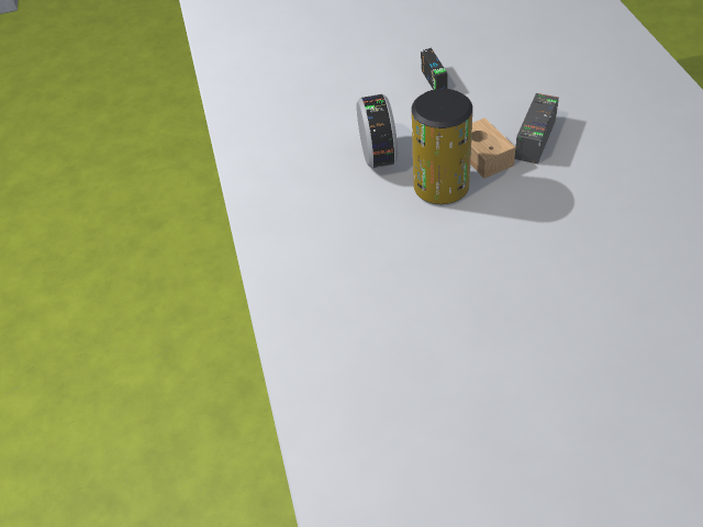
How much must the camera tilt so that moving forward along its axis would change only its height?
approx. 41°
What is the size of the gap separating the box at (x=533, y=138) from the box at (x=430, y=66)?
approx. 0.120 m
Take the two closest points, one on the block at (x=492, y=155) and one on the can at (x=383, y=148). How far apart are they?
approx. 0.078 m
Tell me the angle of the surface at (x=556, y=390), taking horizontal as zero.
approx. 0°
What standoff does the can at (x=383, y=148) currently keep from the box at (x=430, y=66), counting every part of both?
approx. 0.102 m
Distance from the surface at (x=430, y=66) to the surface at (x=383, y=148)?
approx. 0.194 m
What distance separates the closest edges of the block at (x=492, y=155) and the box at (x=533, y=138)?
approx. 0.007 m
